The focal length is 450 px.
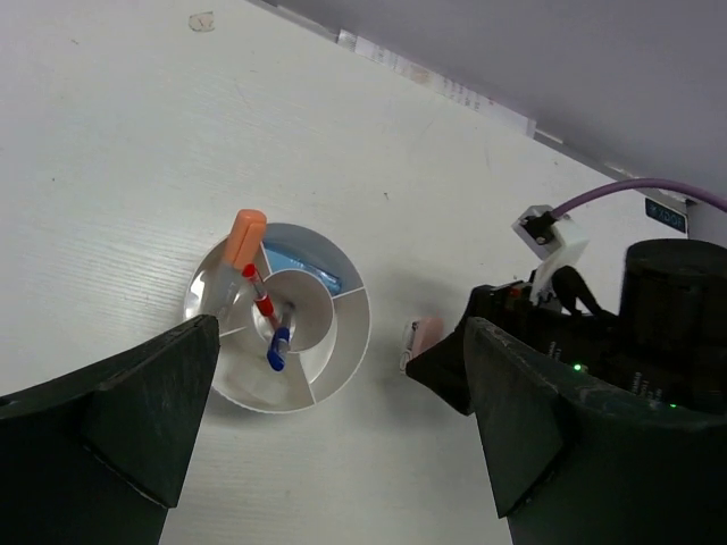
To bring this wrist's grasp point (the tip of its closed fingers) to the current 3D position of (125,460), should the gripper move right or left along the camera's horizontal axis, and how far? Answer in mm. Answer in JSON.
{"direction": "left", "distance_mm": 42}

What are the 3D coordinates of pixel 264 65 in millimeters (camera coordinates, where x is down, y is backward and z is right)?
(-230, -482, -99)

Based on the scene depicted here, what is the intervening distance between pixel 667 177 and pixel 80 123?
0.862m

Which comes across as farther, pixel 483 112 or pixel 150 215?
pixel 483 112

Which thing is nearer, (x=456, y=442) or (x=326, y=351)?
(x=326, y=351)

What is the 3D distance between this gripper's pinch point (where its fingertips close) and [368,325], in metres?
0.223

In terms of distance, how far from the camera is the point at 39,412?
0.228ft

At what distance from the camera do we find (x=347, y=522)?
1.403 ft

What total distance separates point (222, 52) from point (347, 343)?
33.0 centimetres

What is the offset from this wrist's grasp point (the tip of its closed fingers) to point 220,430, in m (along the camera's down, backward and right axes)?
(0.121, -0.246, -0.114)

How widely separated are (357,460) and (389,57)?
481mm

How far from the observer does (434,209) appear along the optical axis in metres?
0.543

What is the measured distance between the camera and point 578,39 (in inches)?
20.38

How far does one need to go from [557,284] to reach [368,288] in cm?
20.3

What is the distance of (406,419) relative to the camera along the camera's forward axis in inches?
18.70

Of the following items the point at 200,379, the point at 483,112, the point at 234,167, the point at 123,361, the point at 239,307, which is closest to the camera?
the point at 123,361

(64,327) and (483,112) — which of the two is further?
(483,112)

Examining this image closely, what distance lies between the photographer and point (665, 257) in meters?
0.263

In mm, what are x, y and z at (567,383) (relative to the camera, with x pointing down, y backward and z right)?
(21, -88, 42)

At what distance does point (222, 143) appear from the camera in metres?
0.445

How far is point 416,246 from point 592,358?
0.252 meters

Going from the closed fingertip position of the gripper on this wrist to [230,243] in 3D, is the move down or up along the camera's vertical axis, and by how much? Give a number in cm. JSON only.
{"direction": "up", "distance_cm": 4.1}

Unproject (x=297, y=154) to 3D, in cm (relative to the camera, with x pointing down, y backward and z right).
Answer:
(-13.0, -47.8, -6.2)

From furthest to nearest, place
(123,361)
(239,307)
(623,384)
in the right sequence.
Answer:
1. (239,307)
2. (623,384)
3. (123,361)

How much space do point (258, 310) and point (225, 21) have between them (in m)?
0.344

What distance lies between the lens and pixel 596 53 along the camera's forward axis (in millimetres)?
535

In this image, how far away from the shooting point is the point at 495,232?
579 mm
